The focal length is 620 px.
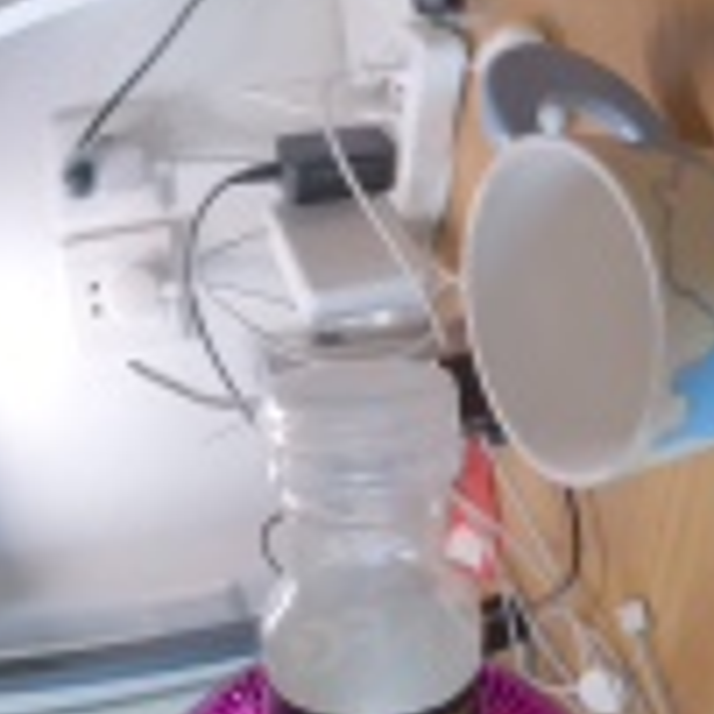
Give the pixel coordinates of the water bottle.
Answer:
(378, 682)

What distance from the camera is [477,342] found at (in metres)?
0.170

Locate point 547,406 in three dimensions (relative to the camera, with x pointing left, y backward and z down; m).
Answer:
(-0.051, -0.161, 0.013)

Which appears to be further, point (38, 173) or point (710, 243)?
point (38, 173)

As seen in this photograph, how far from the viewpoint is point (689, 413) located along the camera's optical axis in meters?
0.110

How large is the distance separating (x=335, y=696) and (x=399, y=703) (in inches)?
0.43

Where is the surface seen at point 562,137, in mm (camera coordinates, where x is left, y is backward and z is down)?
(-42, -119, -47)

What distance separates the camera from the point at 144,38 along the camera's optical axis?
382 mm

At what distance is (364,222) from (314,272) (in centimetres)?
4.9

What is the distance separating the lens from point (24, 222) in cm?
39.0

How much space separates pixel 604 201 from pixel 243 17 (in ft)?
1.152

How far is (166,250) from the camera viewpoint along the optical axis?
420 mm

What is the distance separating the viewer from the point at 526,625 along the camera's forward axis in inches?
13.54

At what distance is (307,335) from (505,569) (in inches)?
7.46

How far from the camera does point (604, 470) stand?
12.6cm

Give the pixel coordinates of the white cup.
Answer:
[653, 300]

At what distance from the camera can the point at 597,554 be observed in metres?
0.270

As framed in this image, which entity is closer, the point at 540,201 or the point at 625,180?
the point at 625,180
